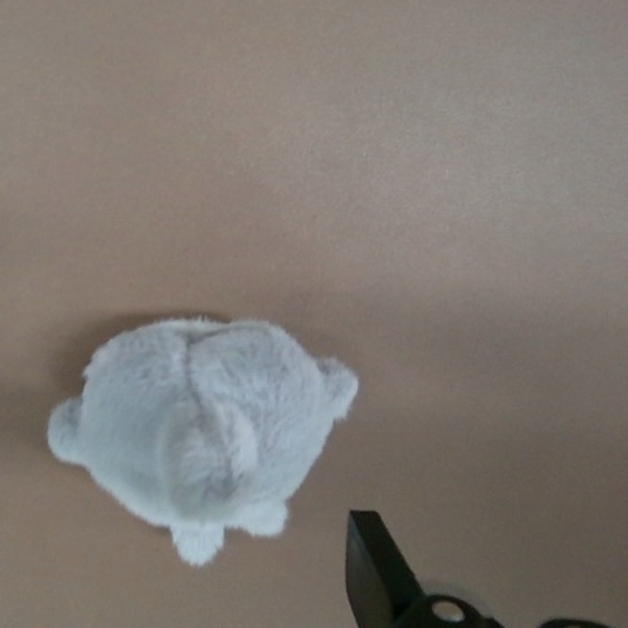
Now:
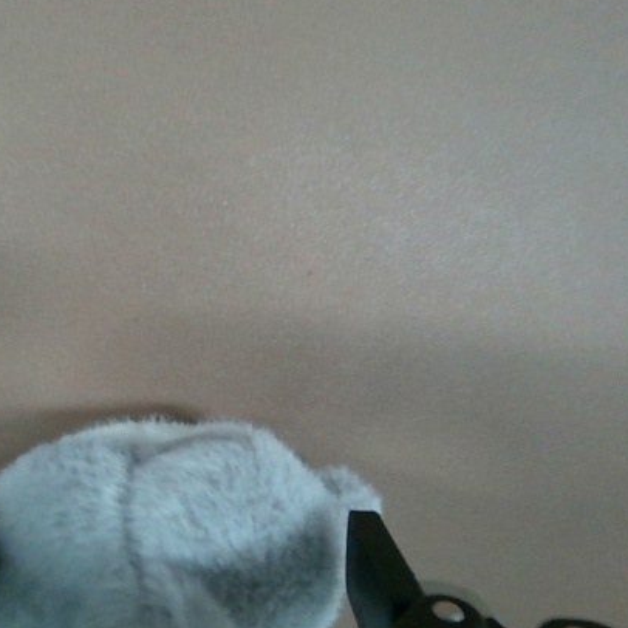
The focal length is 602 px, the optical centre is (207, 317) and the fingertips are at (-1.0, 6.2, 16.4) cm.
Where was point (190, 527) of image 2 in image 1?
[228, 377]
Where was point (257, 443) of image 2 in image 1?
[272, 332]
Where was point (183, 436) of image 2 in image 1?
[221, 328]
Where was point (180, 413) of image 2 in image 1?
[218, 315]
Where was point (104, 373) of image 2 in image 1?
[163, 286]
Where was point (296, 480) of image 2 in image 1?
[297, 357]
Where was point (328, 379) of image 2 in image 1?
[326, 296]
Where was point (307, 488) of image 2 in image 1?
[305, 363]
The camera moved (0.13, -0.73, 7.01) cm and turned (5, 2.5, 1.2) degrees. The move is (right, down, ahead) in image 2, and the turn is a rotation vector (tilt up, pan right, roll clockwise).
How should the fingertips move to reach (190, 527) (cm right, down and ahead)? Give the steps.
Match in image 1: (228, 377)
Lens distortion: small
Without the rotation = (228, 377) rotated by (-5, -2.5, -1.2) degrees = (204, 430)
Parallax in y = 430 - 527 = -97 px
Pixels from centre = 430 - 317 = 113 px
Depth = (focal length * move down - pixels from centre * move ahead) / parallax = (602 * (-0.73) - 113 * 7.01) / (-97) = (-439.46 - 792.13) / (-97) = -1231.59 / (-97) = 12.7 cm
Right of the camera = (x - centre x) * depth / focal length = (190 - 207) * 12.7 / 602 = -0.4 cm
Down from the camera = (y - centre y) * depth / focal length = (527 - 317) * 12.7 / 602 = 4.4 cm
From the fingertips = (right, down, depth) - fingertips = (-0.4, 4.4, 12.7) - (-1.0, 6.2, 16.4) = (0.6, -1.8, -3.7) cm
Would closing now pinch that exact spot? no
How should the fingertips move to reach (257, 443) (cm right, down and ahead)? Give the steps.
Match in image 1: (272, 332)
Lens distortion: small
Without the rotation = (272, 332) rotated by (-5, -2.5, -1.2) degrees = (247, 384)
Parallax in y = 384 - 443 = -59 px
Pixels from centre = 384 - 317 = 67 px
Depth = (focal length * move down - pixels from centre * move ahead) / parallax = (602 * (-0.73) - 67 * 7.01) / (-59) = (-439.46 - 469.67) / (-59) = -909.13 / (-59) = 15.4 cm
Right of the camera = (x - centre x) * depth / focal length = (257 - 207) * 15.4 / 602 = 1.3 cm
Down from the camera = (y - centre y) * depth / focal length = (443 - 317) * 15.4 / 602 = 3.2 cm
From the fingertips = (right, down, depth) - fingertips = (1.3, 3.2, 15.4) - (-1.0, 6.2, 16.4) = (2.3, -3.0, -1.0) cm
Would closing now pinch that exact spot? no
